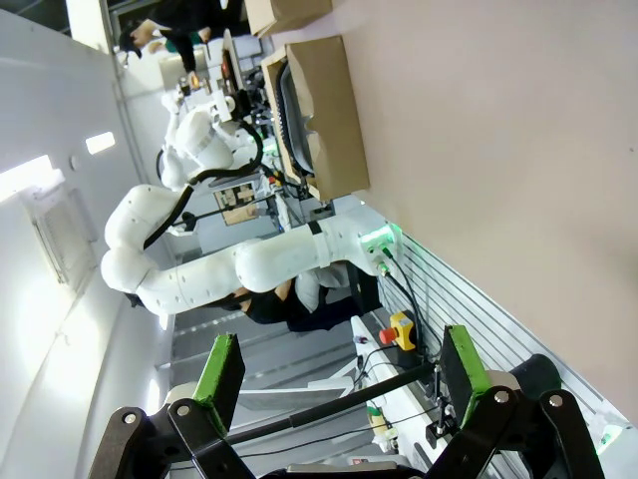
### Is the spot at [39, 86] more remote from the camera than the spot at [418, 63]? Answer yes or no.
Yes.

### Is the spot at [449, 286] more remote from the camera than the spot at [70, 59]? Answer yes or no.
No.

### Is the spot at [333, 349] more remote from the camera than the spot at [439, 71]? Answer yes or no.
Yes.

